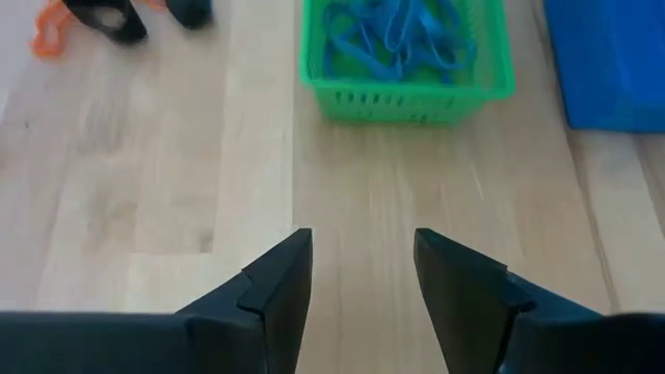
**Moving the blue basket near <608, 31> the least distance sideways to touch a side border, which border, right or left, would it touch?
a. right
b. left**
a

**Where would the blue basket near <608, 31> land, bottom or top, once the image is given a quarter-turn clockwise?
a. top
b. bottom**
b

